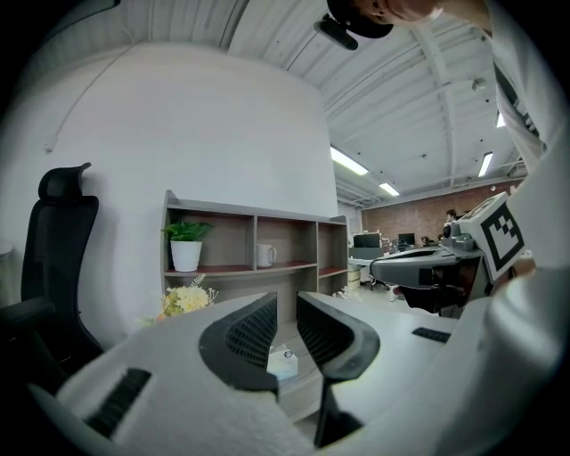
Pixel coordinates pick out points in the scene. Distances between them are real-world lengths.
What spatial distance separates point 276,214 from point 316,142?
694 mm

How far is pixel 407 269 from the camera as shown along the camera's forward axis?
11.8cm

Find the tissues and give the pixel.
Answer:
(283, 364)

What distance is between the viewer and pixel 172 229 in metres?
0.330

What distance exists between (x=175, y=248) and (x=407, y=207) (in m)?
5.845

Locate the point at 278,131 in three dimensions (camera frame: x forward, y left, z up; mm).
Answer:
(742, 47, 604)

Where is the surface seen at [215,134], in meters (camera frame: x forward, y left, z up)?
(0.542, 0.348, 0.456)

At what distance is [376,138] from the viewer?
1.880 metres

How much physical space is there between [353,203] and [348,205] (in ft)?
1.215

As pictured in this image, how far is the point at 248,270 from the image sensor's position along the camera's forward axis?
18.33 inches

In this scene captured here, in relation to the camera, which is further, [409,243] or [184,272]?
[409,243]

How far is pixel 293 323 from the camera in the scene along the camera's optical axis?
2.047 feet

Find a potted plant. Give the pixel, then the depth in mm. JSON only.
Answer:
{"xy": [185, 250], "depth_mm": 354}

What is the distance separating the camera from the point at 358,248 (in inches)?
104.39

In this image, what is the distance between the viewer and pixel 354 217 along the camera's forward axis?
4.844 m

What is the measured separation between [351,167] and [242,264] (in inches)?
95.86

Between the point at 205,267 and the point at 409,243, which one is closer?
the point at 205,267

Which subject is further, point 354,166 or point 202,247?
point 354,166

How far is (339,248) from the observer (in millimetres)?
795

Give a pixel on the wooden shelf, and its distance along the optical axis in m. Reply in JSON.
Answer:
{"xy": [259, 270], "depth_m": 0.473}
